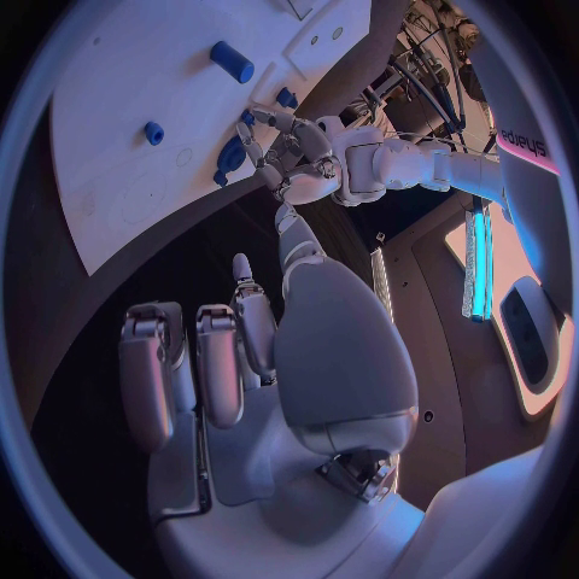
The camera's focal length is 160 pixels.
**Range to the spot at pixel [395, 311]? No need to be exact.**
Around 1.89 m.

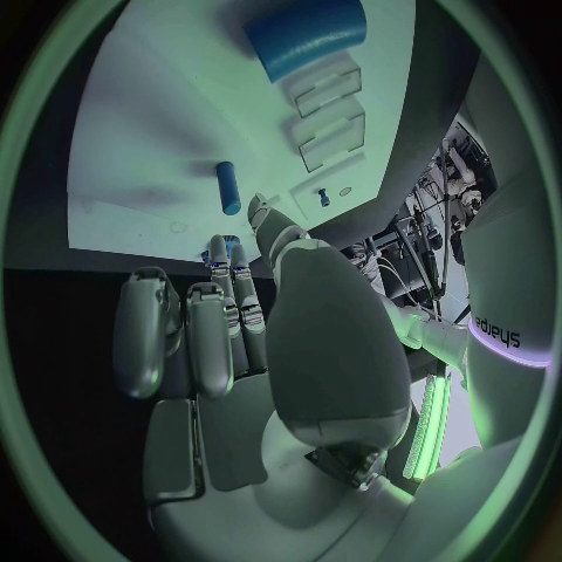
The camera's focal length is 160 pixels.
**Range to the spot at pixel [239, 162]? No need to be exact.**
Around 0.14 m.

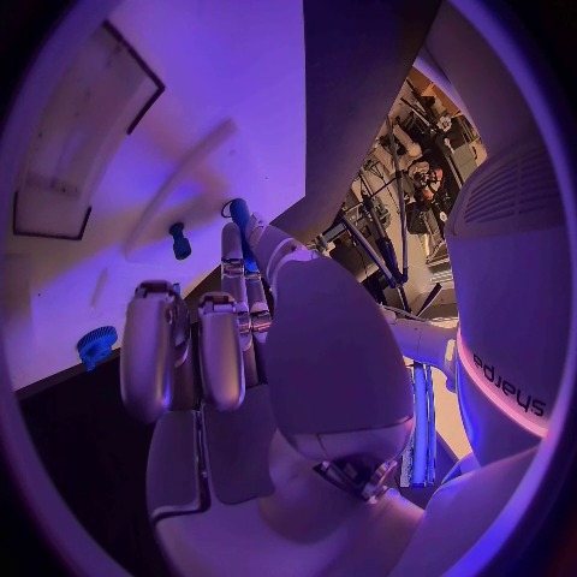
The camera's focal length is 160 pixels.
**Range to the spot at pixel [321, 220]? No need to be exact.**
Around 0.43 m.

